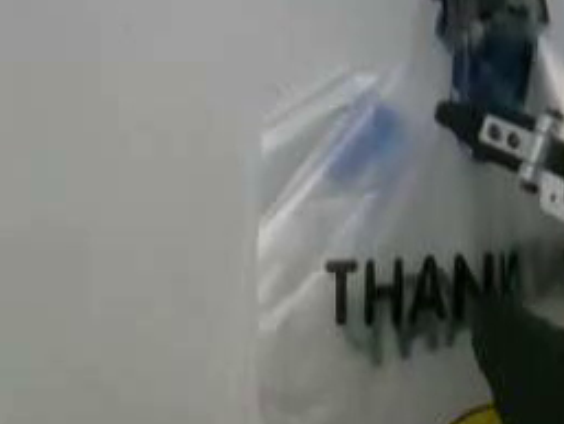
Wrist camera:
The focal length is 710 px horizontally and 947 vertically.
> Distance of the surface at column 58, row 124 from the lens in meters? Tell me briefly.
Approximately 0.414 m.
> Looking at this photo, what's the depth of the surface at column 126, row 227 in meters? Tell me briefly.
About 0.425 m from the camera.
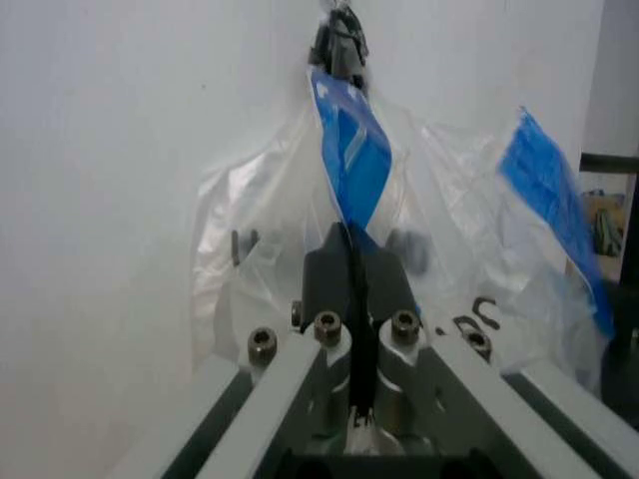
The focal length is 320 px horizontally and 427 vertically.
> Distance of the surface at column 141, row 185 from the lens in meters? Tell me briefly.
Approximately 0.275 m.
> Looking at this photo, what's the depth of the surface at column 464, row 84 in meters? Tell me briefly.
About 0.423 m from the camera.
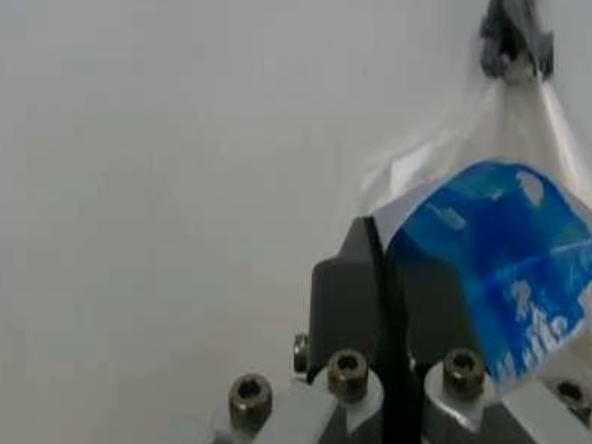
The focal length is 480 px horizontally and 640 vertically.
> Distance of the surface at column 39, row 274 from the lens in meters? Tell me briefly.
Approximately 0.386 m.
> Looking at this photo, what's the depth of the surface at column 234, row 6 in meters? Tell me briefly.
About 0.390 m from the camera.
